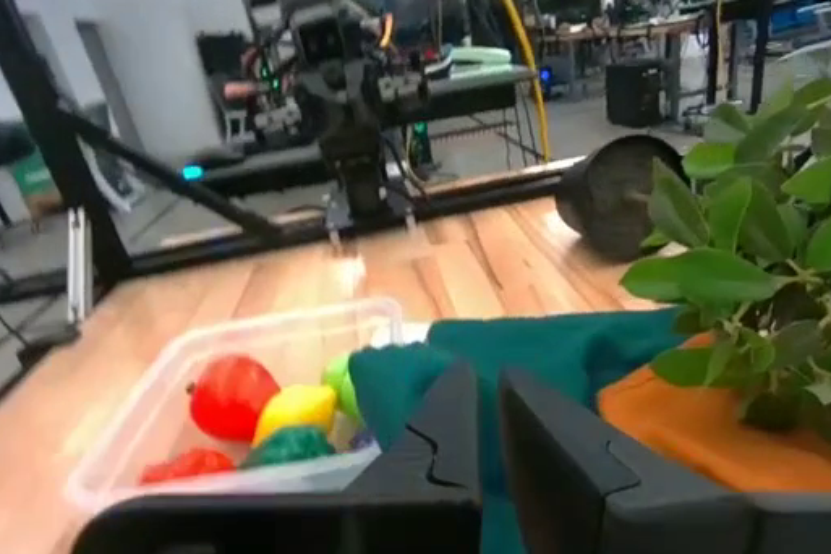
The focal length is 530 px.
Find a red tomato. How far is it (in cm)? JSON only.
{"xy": [234, 387], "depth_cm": 34.2}
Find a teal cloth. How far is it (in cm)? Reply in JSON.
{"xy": [580, 350], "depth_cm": 36.6}
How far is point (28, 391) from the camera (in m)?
0.492
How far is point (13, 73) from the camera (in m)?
0.596
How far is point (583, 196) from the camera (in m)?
0.522
